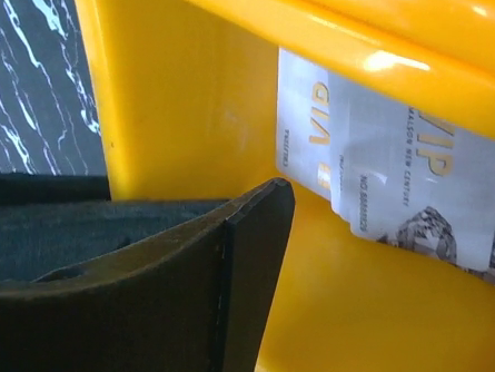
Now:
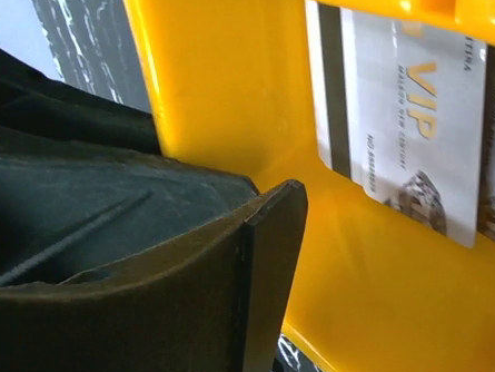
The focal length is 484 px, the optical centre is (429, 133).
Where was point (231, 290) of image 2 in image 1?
on the gripper
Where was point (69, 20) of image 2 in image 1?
[26, 158]
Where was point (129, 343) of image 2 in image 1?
on the gripper
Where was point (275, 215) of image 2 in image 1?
on the gripper
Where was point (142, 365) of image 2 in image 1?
on the gripper
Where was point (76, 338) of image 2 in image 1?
on the gripper
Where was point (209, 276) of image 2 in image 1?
on the gripper
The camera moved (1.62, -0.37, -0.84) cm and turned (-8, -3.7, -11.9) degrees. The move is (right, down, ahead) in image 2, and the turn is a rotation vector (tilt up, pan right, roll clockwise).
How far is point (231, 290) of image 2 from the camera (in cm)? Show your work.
Same point in image 1: it moves with the camera, so can't triangulate
Depth ≈ 9.0 cm
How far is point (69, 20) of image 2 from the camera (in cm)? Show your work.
Same point in image 1: (26, 158)
Lens distortion: too large to triangulate
Depth ≈ 43.6 cm
